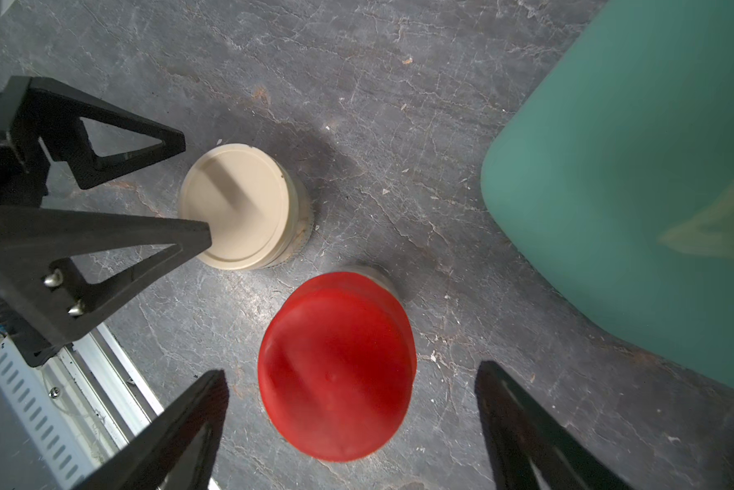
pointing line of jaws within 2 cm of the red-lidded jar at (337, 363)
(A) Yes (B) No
A
